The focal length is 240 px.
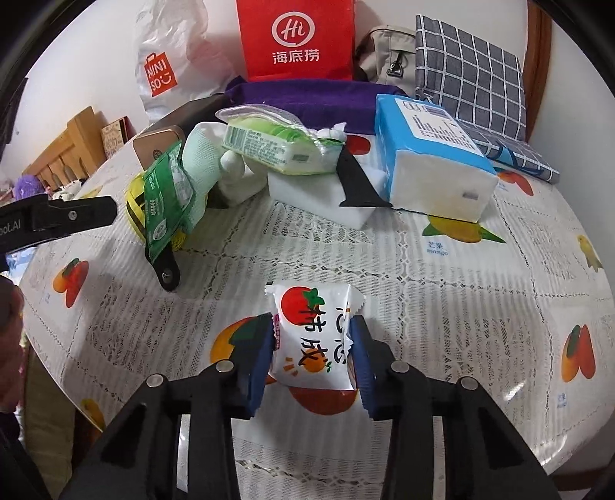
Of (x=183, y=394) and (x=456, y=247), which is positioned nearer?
(x=183, y=394)

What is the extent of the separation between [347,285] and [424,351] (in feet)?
0.191

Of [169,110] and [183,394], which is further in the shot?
[169,110]

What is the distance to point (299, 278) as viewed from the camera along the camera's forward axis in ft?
0.479

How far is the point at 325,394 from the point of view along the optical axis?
105 millimetres

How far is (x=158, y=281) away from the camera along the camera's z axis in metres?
0.147

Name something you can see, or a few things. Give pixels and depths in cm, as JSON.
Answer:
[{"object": "snack packet", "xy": [312, 339], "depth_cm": 11.3}, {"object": "tissue pack", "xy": [430, 154], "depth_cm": 13.6}]

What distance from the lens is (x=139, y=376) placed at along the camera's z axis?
105mm

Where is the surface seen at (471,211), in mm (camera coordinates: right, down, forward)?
(133, -42, 163)

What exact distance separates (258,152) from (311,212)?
0.063m

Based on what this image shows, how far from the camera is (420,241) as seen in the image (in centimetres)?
16.0

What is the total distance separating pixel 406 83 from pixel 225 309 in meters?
0.489

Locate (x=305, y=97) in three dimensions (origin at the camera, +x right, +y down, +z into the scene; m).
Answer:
(-0.014, -0.316, 0.380)

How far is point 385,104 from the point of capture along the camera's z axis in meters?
0.195

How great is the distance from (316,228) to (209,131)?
11.9 centimetres

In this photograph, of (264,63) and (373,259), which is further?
(264,63)

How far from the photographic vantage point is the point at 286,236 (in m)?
0.166

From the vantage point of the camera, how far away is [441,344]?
0.380ft
